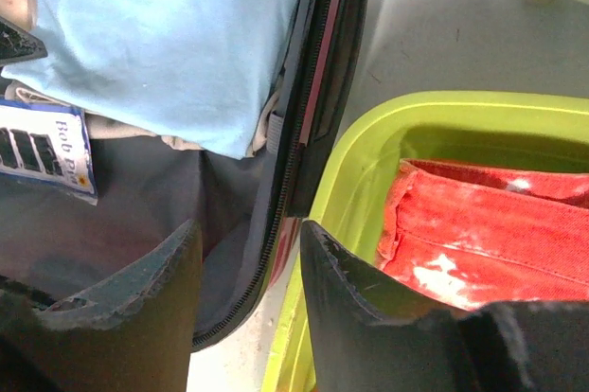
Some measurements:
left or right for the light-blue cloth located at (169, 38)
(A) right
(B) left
B
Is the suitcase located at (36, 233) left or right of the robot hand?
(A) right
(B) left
B
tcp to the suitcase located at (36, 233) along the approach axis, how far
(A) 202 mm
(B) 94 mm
B
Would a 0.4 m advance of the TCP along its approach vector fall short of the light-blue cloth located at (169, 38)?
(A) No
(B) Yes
A
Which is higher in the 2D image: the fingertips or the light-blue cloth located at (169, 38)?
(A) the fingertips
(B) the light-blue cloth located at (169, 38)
B
